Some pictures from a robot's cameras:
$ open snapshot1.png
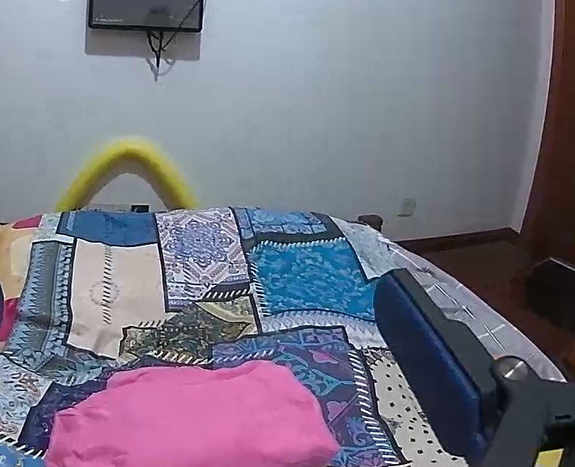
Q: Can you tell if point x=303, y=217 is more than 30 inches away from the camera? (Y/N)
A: Y.
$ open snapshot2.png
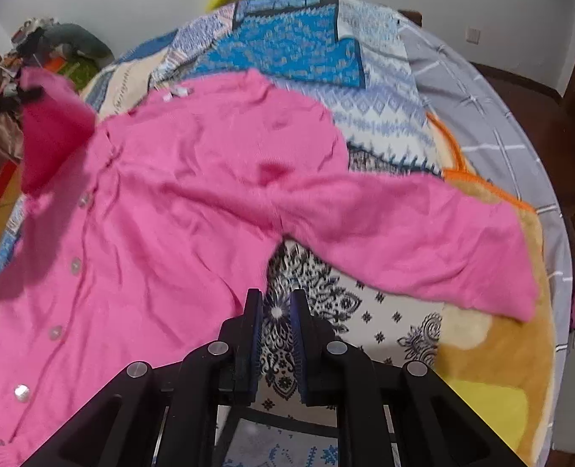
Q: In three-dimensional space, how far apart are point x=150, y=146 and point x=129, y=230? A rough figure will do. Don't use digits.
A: Three inches.
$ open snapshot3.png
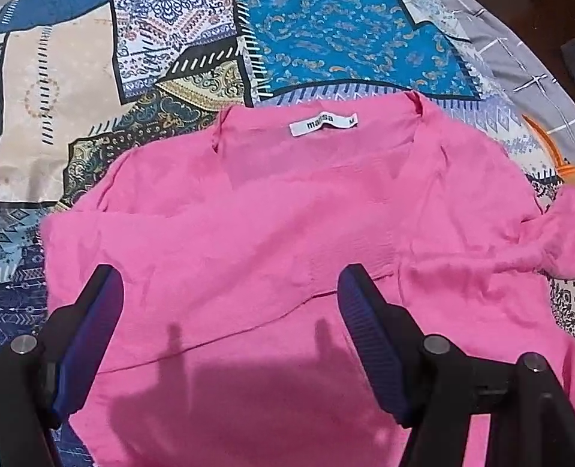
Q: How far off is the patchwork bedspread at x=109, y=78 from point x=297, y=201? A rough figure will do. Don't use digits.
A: Twelve inches.
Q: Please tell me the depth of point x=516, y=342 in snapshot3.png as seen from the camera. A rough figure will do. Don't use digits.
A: Nine inches.
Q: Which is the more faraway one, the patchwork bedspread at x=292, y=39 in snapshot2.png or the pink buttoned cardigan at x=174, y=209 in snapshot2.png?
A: The patchwork bedspread.
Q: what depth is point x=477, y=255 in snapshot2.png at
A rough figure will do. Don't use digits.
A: Six inches.
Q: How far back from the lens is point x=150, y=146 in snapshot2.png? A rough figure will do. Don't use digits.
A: Seven inches.
